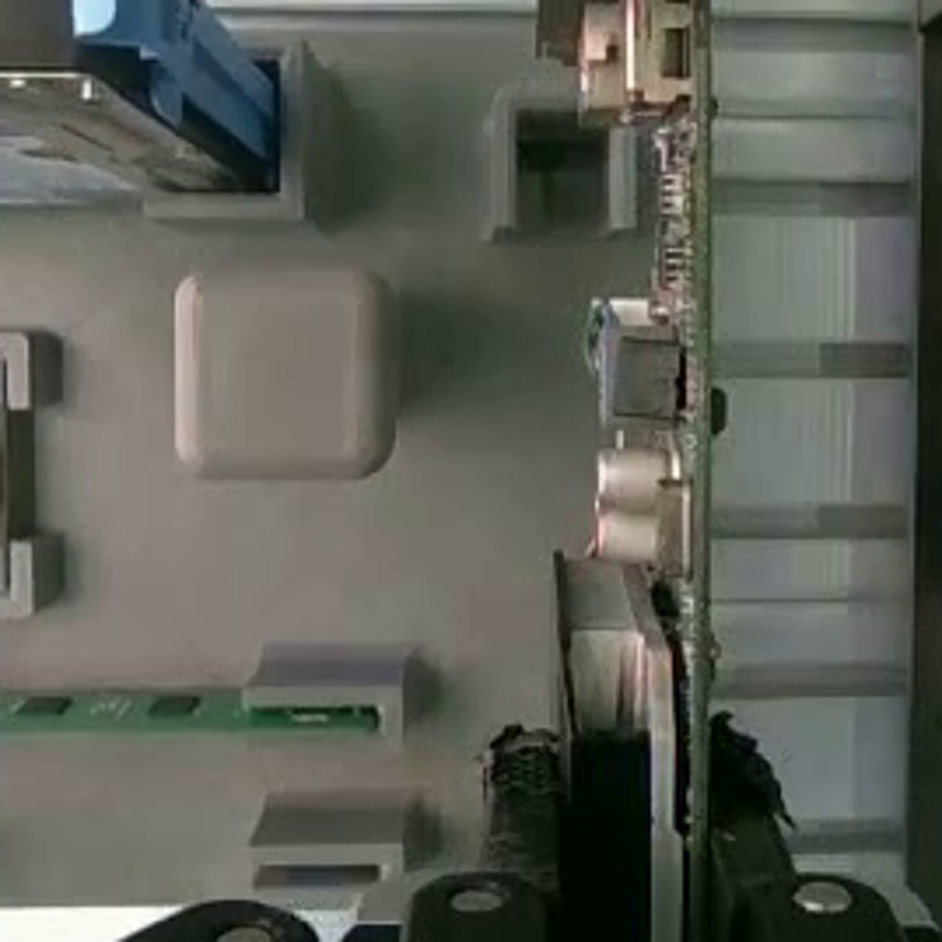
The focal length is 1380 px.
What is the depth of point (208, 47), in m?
0.225
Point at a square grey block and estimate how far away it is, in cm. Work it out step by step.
Location: (281, 344)
Opposite edges: (176, 372), (393, 372)
Size in the image = 393 - 176 = 217 px
Physical size ≈ 2.9 cm
Distance from the camera = focal length × physical size / size in the image = 1380 × 2.9 / 217 = 18.4 cm
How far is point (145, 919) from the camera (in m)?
0.331
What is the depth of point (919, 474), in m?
0.323
